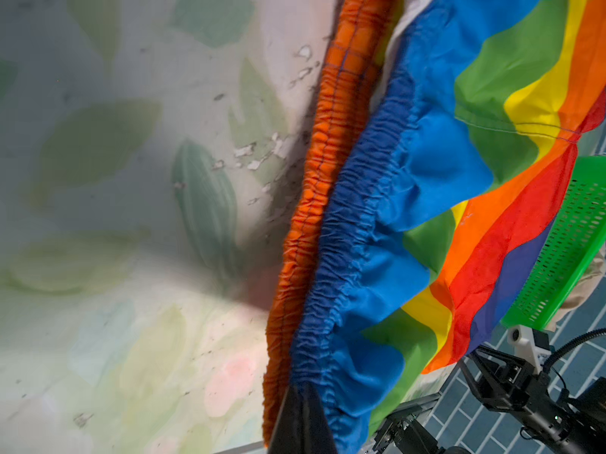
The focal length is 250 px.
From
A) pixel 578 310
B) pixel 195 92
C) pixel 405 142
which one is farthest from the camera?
pixel 578 310

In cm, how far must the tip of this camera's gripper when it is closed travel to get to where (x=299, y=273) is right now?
4.3

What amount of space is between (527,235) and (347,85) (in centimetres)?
30.9

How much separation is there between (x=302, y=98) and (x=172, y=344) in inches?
4.71

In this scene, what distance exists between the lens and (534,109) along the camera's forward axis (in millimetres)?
197

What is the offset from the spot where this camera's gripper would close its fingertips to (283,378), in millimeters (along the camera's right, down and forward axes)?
(-7, 3, 13)

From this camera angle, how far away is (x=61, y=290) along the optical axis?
0.083 meters

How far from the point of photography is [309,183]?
0.369 feet

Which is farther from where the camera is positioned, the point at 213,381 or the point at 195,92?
the point at 213,381

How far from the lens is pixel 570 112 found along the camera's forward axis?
0.223m

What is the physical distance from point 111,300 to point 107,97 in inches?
2.57

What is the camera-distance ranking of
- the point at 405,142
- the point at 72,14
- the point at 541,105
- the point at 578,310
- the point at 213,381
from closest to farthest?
1. the point at 72,14
2. the point at 405,142
3. the point at 213,381
4. the point at 541,105
5. the point at 578,310

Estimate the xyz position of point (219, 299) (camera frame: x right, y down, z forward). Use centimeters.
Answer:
(-4.1, 3.4, 12.4)

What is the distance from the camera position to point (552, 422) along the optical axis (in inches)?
13.48

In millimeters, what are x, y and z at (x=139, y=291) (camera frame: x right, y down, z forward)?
(-64, 24, 99)

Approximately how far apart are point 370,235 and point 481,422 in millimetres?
946

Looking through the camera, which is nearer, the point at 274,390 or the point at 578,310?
the point at 274,390

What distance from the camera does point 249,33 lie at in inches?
3.57

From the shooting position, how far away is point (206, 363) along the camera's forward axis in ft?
0.441

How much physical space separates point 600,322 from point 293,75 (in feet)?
2.962

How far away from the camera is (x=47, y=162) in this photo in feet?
0.232

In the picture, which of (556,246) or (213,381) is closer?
(213,381)

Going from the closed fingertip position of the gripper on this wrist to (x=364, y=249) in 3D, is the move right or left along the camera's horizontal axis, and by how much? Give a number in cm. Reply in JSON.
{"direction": "right", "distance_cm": 2.8}

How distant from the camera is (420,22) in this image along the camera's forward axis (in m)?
0.105

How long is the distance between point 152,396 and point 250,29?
155 millimetres

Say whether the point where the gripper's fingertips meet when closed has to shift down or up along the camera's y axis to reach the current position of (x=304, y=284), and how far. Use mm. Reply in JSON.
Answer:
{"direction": "up", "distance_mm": 33}

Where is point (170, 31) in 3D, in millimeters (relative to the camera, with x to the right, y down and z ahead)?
(-39, -53, 78)
